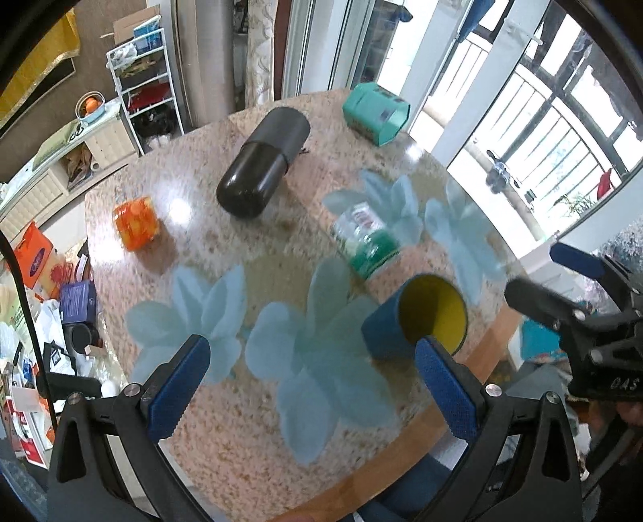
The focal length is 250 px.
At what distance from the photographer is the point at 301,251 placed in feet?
1.032

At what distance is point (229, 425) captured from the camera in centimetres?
22.1

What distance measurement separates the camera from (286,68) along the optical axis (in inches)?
47.41

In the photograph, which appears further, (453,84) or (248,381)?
(453,84)

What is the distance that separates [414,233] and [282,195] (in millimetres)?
205

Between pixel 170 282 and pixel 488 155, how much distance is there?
2.512m

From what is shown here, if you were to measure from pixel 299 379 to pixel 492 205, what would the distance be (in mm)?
2066

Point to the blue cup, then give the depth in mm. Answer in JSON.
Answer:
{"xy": [417, 320], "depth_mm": 250}

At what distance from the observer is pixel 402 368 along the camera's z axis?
10.79 inches

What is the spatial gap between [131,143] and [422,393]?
5.849ft

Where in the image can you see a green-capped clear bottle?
(368,241)

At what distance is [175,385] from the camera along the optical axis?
0.074 metres

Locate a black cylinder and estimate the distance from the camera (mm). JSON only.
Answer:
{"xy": [264, 160], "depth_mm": 281}

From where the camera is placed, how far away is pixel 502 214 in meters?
1.582

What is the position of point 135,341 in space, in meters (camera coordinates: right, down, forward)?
(-0.224, 0.092, 0.235)

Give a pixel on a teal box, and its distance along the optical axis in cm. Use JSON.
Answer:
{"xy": [375, 113], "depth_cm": 35.8}

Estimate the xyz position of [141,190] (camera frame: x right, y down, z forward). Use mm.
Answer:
(-287, -124, 316)

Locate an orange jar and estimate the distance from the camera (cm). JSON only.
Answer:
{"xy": [136, 223], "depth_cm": 23.7}

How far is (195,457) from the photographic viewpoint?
0.640ft

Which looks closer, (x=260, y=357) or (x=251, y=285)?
(x=260, y=357)

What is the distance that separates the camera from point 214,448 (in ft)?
0.673

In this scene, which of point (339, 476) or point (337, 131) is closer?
point (339, 476)
